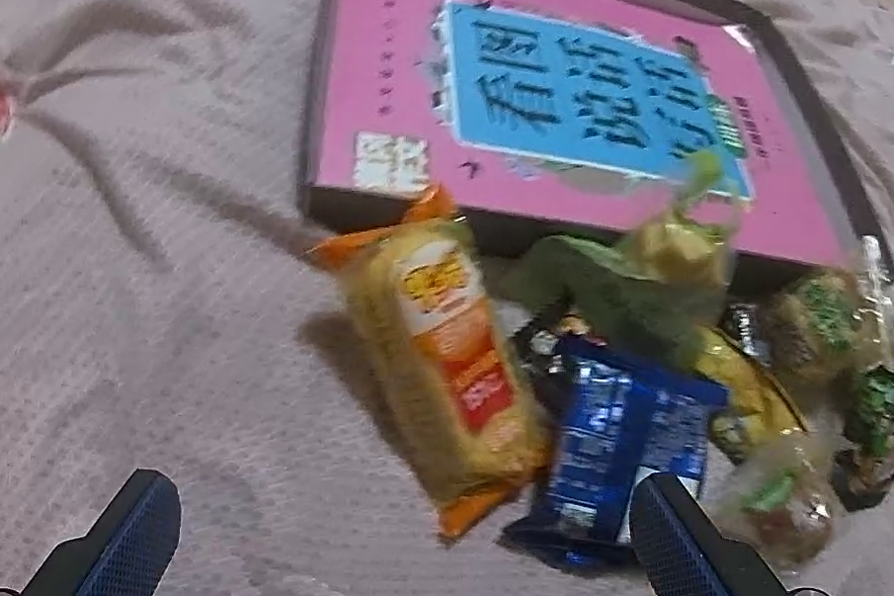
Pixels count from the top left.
Query: The location of the shallow dark box at pixel (810, 96): how do I move the orange cracker pack at pixel (444, 363) there, using the camera's left/right, up/down and forward/back?
Result: right: 25.0 centimeters, up: 15.4 centimeters and forward: 14.4 centimeters
Query: Thinking about the blue packet at pixel (620, 444), would the shallow dark box at pixel (810, 96) need to go farther away from the camera or closer to the camera to end up in the same spot?
Result: closer
Query: Within the camera frame, is the green bag at pixel (629, 277) situated up or down from the blue packet at pixel (620, 444)?
Result: up
Query: The green-black packet at pixel (882, 415) stays where it is. Does the shallow dark box at pixel (810, 96) need to move up or down in the image to get there?
Result: down
